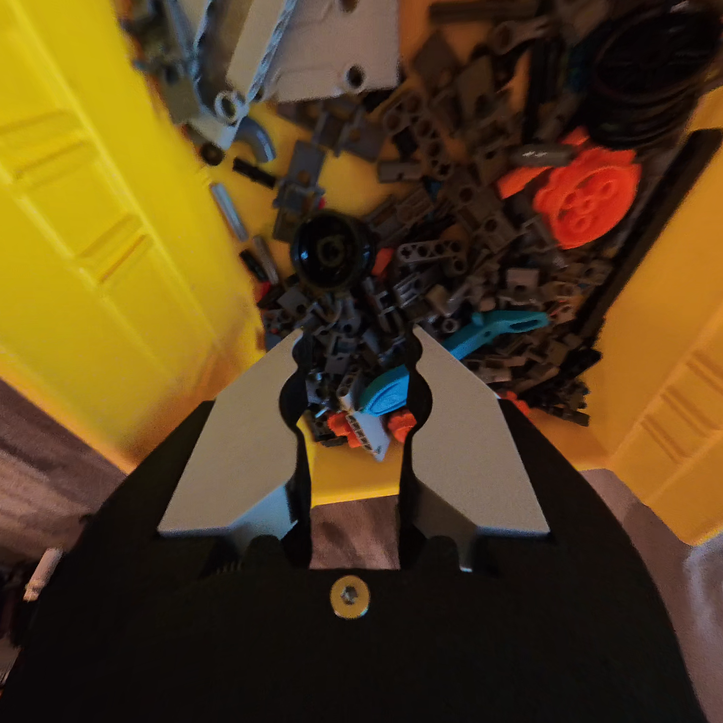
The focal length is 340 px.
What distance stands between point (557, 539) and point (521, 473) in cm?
1.4

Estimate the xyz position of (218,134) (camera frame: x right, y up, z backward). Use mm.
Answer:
(-46, 73, -110)

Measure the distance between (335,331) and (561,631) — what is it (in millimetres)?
137

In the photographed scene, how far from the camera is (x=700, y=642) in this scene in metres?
0.304

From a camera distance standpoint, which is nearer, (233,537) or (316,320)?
(233,537)

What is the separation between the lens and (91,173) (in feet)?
0.265

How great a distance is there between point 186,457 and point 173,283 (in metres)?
0.058

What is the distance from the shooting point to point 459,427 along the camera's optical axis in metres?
0.084

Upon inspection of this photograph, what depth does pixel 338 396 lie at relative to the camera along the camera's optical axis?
0.178 metres

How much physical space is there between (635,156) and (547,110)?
0.040 m

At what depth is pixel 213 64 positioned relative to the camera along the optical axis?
0.101 metres

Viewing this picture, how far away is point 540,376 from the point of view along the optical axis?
0.643 feet

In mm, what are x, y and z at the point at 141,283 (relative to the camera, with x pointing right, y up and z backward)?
(-61, 22, -94)

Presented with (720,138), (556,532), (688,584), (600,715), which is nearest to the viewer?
(600,715)

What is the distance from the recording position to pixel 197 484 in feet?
0.234

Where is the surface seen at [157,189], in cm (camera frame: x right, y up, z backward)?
(-6.1, 5.2, -10.2)

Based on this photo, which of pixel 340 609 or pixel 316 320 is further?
pixel 316 320

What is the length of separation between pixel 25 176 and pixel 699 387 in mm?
231

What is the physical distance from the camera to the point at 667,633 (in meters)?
0.050

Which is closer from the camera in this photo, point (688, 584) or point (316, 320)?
point (316, 320)

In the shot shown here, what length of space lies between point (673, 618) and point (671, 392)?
0.313 m

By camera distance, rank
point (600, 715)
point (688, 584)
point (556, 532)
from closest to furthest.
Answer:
1. point (600, 715)
2. point (556, 532)
3. point (688, 584)

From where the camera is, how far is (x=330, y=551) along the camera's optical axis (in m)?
2.413
